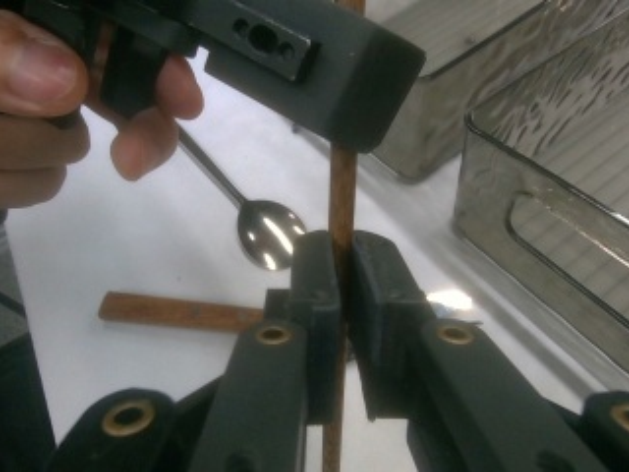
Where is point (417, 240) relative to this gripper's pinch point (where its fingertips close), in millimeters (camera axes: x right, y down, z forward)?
(52, -4, 129)

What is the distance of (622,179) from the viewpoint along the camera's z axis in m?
0.241

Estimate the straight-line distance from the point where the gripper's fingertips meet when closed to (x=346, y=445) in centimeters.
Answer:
11.5

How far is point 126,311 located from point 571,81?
0.266 m

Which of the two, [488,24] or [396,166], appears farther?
[488,24]

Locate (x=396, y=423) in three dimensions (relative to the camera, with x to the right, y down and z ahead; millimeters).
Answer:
(36, 84, 191)

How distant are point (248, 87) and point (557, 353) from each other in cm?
18.5

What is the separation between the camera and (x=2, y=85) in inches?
3.92

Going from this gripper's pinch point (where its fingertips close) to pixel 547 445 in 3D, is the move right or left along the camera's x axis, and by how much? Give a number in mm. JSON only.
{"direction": "right", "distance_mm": 17}

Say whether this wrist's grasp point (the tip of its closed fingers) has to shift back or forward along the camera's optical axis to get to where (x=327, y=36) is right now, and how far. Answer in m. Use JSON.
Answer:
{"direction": "back", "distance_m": 0.030}

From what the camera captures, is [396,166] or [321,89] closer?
[321,89]

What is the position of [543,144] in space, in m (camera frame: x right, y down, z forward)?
(0.136, -0.054, 0.256)

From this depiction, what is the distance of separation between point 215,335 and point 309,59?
176 mm

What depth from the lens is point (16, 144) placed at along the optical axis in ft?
0.433

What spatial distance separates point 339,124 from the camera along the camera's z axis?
0.087 m

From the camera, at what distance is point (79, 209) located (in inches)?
11.61

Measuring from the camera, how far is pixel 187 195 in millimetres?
287

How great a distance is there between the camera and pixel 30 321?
250mm

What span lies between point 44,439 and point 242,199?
196 millimetres

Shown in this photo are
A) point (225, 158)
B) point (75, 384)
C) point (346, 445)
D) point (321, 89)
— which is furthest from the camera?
point (225, 158)

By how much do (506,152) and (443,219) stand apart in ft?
0.264

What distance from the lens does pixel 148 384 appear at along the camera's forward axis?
0.715 ft

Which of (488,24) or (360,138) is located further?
(488,24)

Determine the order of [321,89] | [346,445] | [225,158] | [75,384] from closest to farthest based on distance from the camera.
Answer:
[321,89], [346,445], [75,384], [225,158]

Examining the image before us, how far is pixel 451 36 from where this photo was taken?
13.28 inches

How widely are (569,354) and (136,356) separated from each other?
0.703 feet

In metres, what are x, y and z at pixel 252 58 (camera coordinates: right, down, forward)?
(-0.013, -0.037, 0.088)
